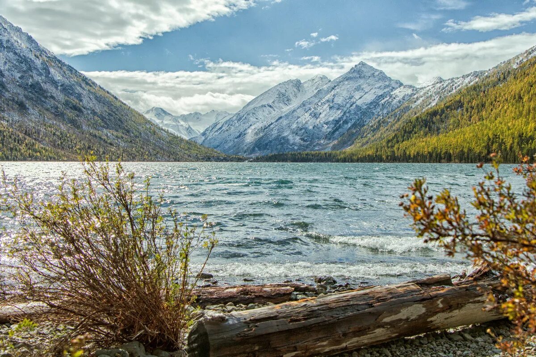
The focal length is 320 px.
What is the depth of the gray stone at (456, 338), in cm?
721.5
